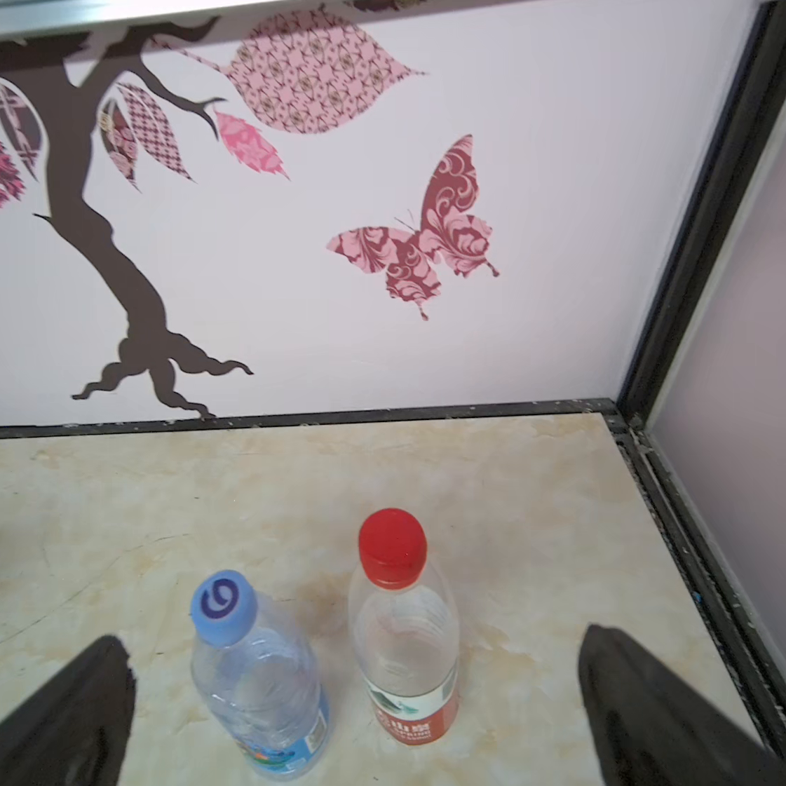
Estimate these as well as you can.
Taking error as where the robot ended minus where it should be, in image x increasing rightward: if it should be at the squat bluish bottle at (262, 691) but ended at the red-labelled bottle at (404, 662), is the error negative or positive?
[A] negative
[B] positive
-> [B] positive
Splitting the image with a vertical line between the red-labelled bottle at (404, 662) and the blue cap at (224, 606), is the blue cap at (224, 606) in the left or right part?
[A] left
[B] right
-> [A] left
If the squat bluish bottle at (262, 691) were packed so it is in the same image column as the red cap at (393, 546), would that mean pushing it left?
[A] yes
[B] no
-> [B] no
Turn the picture a full 360 degrees. Is the blue cap at (224, 606) now to the left or right of the red cap at (393, 546)?
[A] left
[B] right
-> [A] left
